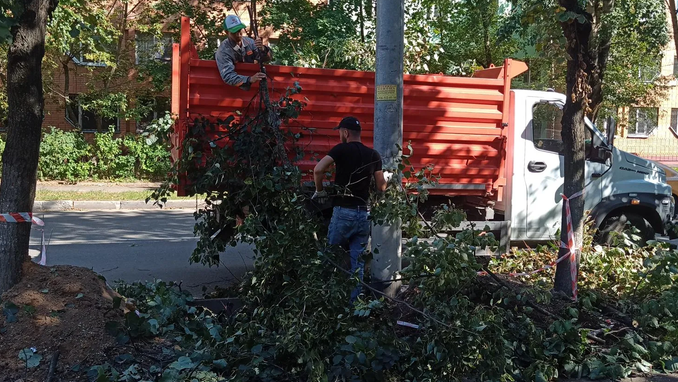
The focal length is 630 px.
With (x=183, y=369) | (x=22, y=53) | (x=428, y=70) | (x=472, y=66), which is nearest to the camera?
(x=183, y=369)

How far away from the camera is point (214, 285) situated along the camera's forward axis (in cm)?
736

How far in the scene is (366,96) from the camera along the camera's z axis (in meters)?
6.83

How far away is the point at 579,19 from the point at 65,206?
12356 mm

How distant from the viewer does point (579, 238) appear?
20.4ft

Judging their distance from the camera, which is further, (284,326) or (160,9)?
(160,9)

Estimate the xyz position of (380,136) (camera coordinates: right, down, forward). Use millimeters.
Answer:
(365, -479, 5606)

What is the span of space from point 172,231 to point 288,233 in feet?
22.2

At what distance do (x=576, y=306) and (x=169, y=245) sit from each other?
6.35 metres

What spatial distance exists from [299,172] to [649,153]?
32790mm

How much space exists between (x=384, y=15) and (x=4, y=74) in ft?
57.1

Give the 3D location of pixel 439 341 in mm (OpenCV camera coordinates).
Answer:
(680, 1021, 4307)

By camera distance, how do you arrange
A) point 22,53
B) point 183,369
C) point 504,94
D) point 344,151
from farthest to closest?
point 504,94, point 344,151, point 22,53, point 183,369

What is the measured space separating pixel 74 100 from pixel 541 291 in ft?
68.7

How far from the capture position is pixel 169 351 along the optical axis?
447 cm

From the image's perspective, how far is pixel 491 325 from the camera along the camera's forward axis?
4330mm

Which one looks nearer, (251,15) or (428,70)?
(428,70)

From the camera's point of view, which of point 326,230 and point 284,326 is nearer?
point 284,326

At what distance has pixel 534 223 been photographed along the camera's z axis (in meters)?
7.85

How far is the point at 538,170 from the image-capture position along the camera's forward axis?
7740 millimetres

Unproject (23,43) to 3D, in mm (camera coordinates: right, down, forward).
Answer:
(-2386, -1113, 4740)

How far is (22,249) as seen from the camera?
492 centimetres

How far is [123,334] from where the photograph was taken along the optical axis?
4497 mm
